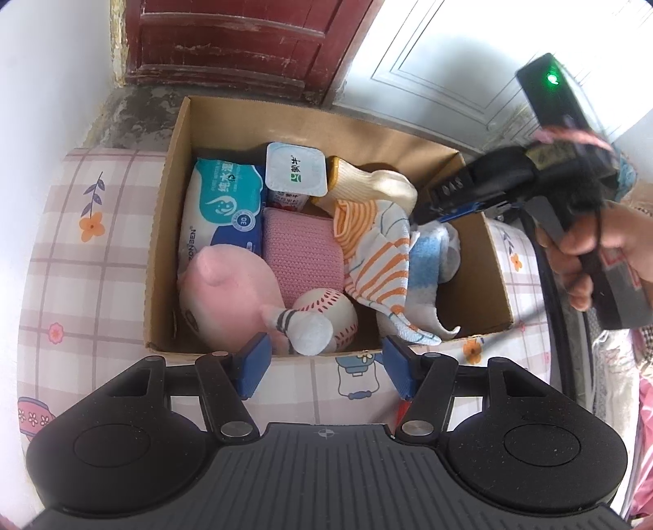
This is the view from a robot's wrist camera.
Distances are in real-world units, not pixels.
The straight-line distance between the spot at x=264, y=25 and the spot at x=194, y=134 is 808 millimeters.
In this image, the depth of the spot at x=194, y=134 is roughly 254 millimeters.
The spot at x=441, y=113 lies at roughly 1141 millimeters from the camera.
